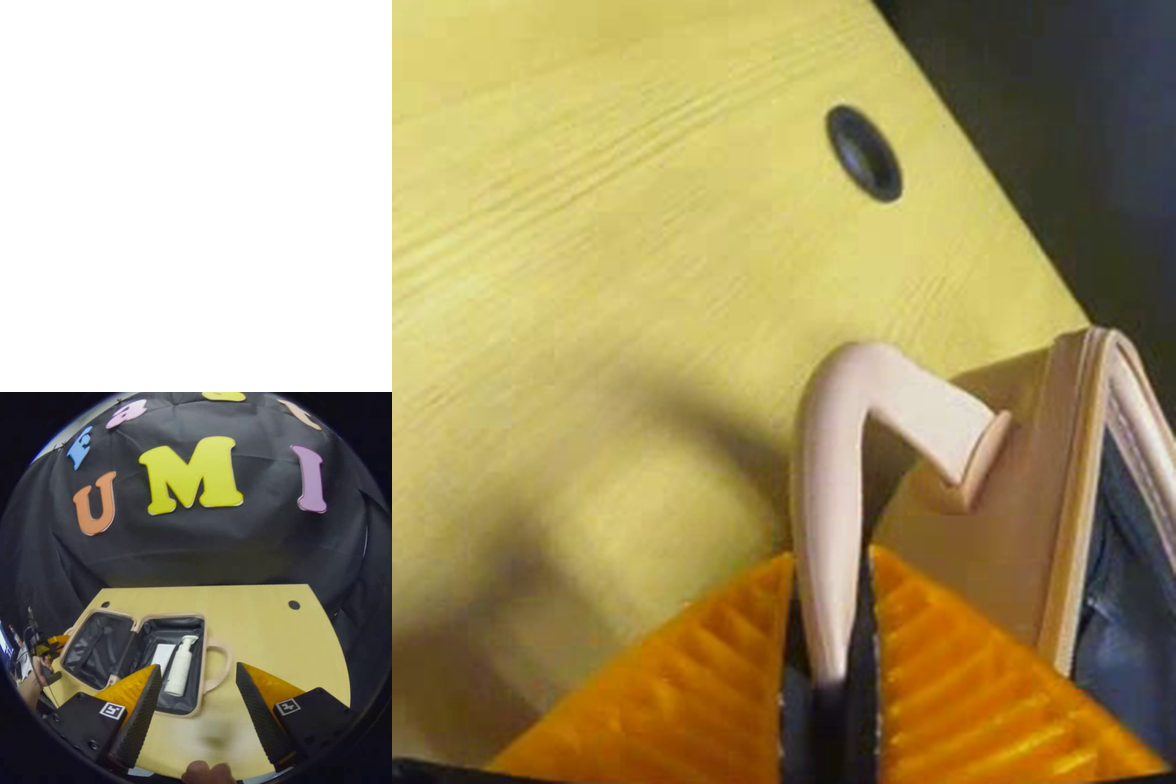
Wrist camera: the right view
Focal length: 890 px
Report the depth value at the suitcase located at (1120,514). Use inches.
roughly 9.9 in
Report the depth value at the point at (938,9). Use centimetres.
roughly 45.5 cm
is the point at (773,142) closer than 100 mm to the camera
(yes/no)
no
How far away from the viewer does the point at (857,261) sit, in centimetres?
roughly 34.4 cm
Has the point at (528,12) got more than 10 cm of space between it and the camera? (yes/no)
yes
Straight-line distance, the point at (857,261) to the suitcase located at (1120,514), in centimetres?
roughly 15.7 cm
